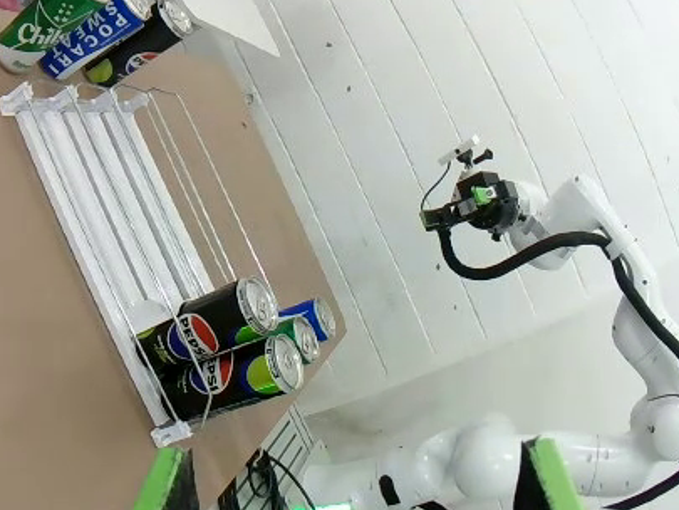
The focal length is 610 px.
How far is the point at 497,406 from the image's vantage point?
6.950 ft

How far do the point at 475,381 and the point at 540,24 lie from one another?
4.146ft

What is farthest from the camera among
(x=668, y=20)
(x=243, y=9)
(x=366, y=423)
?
(x=366, y=423)

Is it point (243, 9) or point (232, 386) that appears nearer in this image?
point (232, 386)

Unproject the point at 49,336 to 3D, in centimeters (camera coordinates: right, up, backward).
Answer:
(-24.7, -7.0, -47.8)

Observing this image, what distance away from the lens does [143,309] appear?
0.589 m

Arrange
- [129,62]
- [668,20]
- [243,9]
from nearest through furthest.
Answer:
[129,62] < [243,9] < [668,20]

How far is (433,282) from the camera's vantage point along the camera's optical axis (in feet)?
6.926

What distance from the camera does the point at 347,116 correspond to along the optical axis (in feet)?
6.885

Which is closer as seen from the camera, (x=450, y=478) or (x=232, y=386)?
(x=232, y=386)

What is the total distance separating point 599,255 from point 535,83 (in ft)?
2.027

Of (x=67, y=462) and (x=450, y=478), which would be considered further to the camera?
(x=450, y=478)

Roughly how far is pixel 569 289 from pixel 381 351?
707mm

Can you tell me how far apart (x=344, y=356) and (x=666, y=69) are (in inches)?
61.20

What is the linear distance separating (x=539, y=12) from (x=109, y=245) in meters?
1.796

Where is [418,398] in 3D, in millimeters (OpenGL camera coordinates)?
(296, -522, -2183)

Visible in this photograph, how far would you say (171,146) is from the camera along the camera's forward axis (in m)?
0.814

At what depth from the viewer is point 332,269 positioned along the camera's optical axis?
219.5cm

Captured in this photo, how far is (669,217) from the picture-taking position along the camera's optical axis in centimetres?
189.0

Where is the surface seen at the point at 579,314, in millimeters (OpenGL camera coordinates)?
(839, -201, -2007)

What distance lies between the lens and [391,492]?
101.1 centimetres

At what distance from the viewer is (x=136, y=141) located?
0.722 m

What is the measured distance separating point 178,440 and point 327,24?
1.814m
